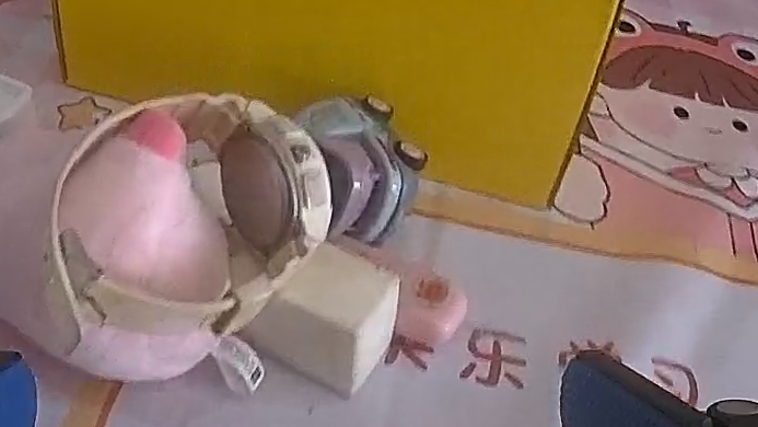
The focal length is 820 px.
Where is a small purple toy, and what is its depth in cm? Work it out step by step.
Location: (372, 164)
Edges: (341, 96), (387, 236)
Apparent span = √((387 − 341)² + (236 − 96)²) = 147 px
Real span ≈ 6.0 cm
Depth = focal length × real span / apparent span = 820 × 6.0 / 147 = 33.5 cm
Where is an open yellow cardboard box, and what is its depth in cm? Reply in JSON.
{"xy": [334, 6], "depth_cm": 31.8}
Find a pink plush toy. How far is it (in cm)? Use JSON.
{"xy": [126, 279], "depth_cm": 23.4}
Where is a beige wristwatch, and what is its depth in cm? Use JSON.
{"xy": [257, 192], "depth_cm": 25.8}
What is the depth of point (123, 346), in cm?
24.3
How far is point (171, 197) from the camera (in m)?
0.242
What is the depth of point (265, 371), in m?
0.286
